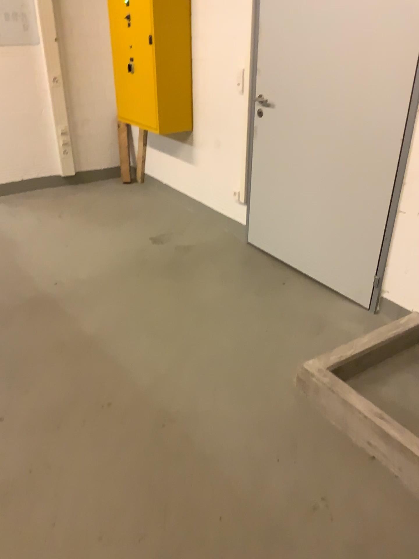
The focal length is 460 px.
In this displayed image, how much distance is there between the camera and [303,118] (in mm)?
2656

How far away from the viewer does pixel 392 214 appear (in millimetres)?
2340

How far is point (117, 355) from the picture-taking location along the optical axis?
2301 millimetres

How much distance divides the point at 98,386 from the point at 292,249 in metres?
1.56

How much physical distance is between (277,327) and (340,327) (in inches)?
13.6

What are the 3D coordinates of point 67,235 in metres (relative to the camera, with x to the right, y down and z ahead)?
(-1.11, -0.30, 3.65)

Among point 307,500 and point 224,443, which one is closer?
point 307,500

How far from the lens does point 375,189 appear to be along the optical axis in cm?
237

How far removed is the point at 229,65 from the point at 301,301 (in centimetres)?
164

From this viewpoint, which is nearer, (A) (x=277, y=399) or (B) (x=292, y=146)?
(A) (x=277, y=399)

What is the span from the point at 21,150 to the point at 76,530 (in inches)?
147

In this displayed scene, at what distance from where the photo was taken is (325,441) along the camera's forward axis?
182 centimetres

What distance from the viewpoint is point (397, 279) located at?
244 centimetres

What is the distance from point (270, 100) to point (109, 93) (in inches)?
92.7

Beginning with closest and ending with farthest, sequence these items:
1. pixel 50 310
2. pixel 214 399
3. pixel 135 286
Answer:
pixel 214 399
pixel 50 310
pixel 135 286

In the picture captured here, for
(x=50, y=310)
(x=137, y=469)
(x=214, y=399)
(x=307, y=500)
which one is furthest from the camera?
(x=50, y=310)

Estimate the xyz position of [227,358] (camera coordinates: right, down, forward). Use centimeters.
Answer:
(9, 42, 228)

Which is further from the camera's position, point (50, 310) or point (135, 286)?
point (135, 286)

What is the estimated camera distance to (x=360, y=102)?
7.56ft

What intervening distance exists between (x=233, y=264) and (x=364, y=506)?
187 cm

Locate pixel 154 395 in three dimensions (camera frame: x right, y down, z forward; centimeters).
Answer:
(-24, 54, 205)

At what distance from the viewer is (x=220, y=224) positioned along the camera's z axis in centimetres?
379

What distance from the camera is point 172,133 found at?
369 centimetres
